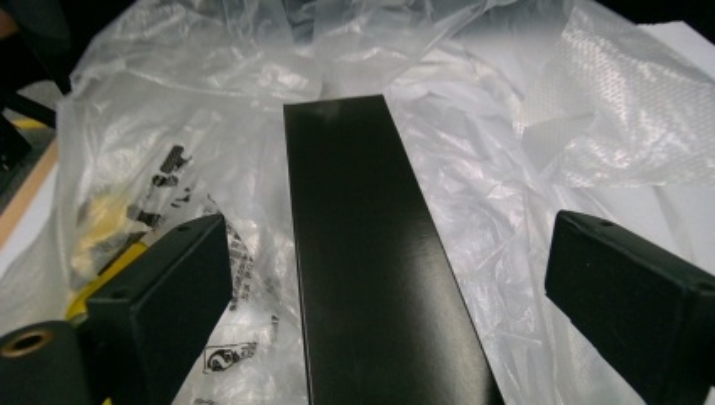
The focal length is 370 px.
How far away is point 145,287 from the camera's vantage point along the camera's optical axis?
0.061 meters

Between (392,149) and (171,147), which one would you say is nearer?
(392,149)

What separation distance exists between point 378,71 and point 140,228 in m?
0.136

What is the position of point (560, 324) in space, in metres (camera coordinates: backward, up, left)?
(-0.155, -0.052, -0.086)

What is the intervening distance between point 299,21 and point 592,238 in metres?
0.169

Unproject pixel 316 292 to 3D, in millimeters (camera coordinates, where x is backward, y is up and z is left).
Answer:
(-109, -27, 12)

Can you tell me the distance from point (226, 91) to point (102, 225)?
79 millimetres

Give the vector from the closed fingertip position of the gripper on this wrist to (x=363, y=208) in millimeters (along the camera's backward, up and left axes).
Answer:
(-17, 4, 7)

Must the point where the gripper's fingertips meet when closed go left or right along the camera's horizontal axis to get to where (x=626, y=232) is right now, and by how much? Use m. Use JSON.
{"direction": "right", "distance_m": 0.049}

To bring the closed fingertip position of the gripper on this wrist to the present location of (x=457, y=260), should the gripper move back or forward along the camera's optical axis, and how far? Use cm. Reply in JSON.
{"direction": "forward", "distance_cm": 6.4}

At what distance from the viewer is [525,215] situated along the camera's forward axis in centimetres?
18.4

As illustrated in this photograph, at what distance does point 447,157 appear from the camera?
21.5cm

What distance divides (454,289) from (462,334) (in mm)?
14

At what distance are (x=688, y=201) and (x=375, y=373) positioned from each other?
0.715ft

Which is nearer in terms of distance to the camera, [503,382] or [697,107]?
[697,107]

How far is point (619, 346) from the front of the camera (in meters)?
0.073

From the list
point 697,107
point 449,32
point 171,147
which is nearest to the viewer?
point 697,107

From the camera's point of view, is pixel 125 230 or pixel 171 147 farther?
pixel 171 147

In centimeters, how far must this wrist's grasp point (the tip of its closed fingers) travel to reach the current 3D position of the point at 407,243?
1.2

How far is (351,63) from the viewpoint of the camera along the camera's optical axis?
0.190 m

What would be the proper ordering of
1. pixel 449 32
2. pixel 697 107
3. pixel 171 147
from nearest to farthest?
pixel 697 107, pixel 171 147, pixel 449 32

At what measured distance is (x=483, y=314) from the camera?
16.0 cm

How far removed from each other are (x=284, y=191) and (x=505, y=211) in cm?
11.7

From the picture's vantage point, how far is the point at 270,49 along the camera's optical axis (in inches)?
7.11

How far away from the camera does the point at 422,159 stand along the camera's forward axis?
0.710ft

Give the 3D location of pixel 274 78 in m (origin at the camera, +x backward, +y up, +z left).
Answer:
(-0.182, 0.062, 0.041)

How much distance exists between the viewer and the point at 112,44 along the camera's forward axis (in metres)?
0.149
